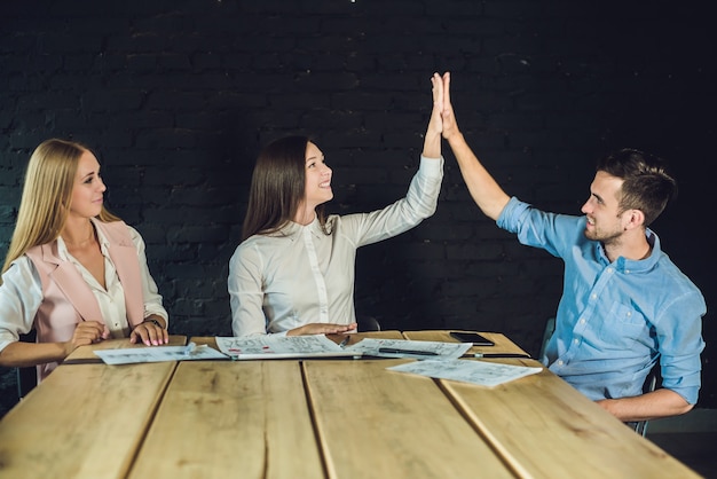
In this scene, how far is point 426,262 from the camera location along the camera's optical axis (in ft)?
12.8

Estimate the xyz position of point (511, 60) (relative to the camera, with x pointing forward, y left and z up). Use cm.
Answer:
(384, -72, 84)

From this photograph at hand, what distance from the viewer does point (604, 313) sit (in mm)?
2664

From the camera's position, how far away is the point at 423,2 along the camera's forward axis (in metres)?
3.77

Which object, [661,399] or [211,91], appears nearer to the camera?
[661,399]

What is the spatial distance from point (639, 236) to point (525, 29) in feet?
4.90

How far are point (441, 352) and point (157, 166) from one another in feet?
6.23

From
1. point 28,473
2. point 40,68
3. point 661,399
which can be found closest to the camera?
point 28,473

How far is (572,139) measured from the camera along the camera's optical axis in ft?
12.8

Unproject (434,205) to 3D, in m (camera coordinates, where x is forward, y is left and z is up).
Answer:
(3.26, -0.30, 0.13)

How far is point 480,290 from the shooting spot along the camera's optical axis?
12.9 ft

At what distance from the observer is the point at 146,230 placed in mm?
3729

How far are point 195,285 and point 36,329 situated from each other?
970 millimetres

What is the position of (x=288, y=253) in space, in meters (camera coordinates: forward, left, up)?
(3.22, 0.28, -0.06)

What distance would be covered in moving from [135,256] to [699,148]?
105 inches

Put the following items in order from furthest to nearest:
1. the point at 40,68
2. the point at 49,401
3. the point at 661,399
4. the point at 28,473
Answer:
the point at 40,68 → the point at 661,399 → the point at 49,401 → the point at 28,473

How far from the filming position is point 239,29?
3678 millimetres

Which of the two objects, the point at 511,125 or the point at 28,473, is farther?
the point at 511,125

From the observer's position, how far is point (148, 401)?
71.6 inches

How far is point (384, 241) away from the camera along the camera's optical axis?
3846 mm

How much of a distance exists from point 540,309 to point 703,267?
0.84m

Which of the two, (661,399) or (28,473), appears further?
(661,399)

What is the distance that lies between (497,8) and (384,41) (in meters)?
0.56
